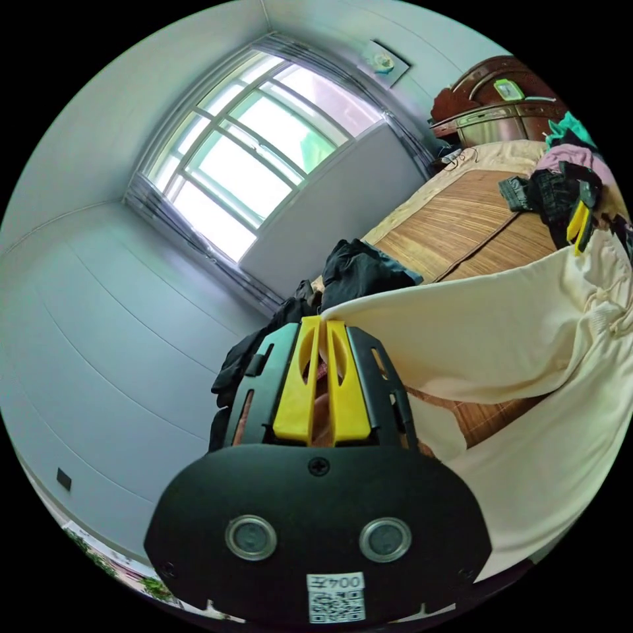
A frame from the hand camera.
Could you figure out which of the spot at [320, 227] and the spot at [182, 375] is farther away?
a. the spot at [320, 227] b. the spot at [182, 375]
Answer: a.
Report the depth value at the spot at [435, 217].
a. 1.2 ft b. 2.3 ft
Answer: b.
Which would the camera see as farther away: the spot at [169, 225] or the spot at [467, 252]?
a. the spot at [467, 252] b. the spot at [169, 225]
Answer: b.
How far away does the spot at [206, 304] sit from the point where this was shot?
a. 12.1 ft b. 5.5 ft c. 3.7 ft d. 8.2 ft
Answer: b.
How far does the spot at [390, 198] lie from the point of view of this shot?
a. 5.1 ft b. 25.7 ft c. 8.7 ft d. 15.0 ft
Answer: a.
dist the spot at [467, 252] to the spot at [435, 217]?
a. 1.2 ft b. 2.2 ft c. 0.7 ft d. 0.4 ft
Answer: a.
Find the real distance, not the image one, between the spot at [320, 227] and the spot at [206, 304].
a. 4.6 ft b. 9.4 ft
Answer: a.
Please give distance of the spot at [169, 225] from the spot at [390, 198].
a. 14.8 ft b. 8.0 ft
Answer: b.
